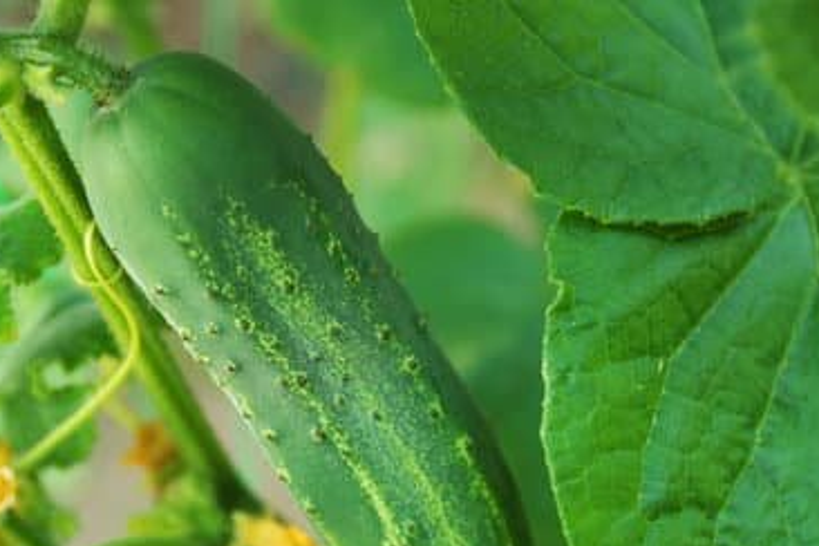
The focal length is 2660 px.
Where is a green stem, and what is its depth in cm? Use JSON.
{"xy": [106, 383], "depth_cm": 49.9}
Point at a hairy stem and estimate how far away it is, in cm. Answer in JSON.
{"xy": [12, 520], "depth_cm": 49.1}
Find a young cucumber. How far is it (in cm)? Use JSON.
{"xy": [312, 345], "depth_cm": 44.6}
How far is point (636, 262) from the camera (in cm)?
45.7
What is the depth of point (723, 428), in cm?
45.5
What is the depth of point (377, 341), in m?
0.449
